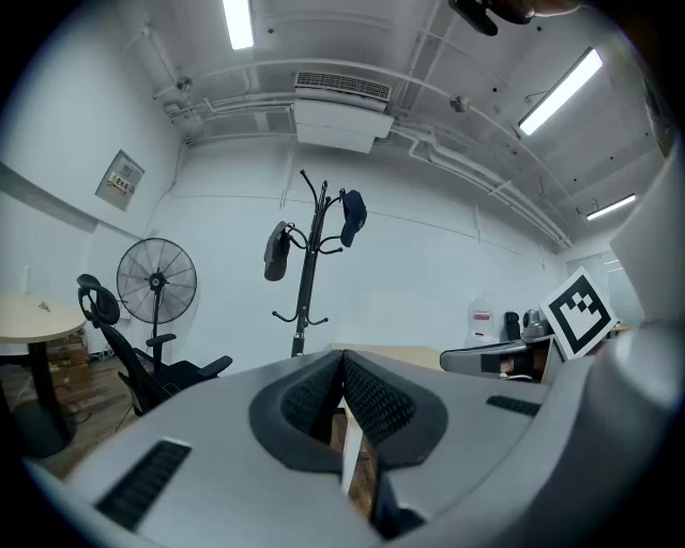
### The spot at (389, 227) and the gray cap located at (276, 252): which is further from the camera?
The spot at (389, 227)

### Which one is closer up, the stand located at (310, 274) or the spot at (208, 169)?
The stand located at (310, 274)

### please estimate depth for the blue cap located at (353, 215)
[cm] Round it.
72 cm

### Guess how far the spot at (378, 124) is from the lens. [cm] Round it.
137 cm

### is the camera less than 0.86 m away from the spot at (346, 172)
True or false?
False

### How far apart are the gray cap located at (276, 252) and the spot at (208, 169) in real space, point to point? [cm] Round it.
217 cm

